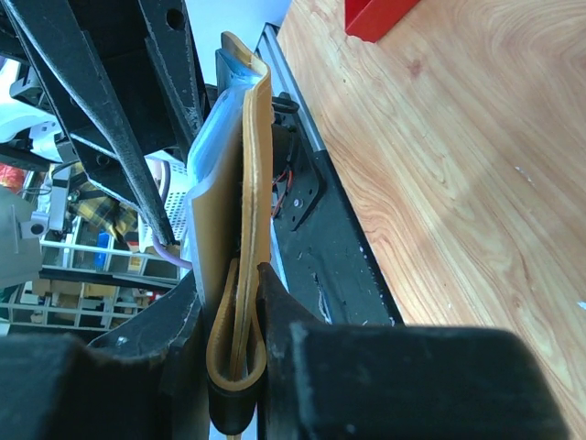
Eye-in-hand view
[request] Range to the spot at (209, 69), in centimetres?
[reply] Estimated at 68.3 cm.
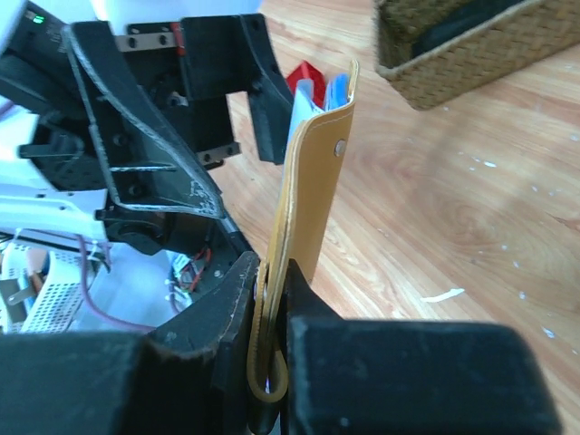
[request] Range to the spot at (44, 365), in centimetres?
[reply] Estimated at 3.2 cm.
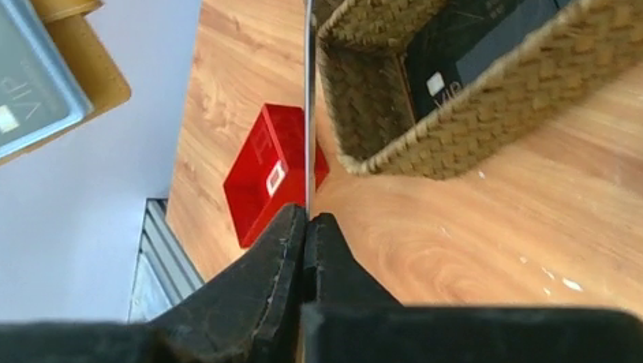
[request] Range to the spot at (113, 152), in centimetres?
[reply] Estimated at 71.7 cm.
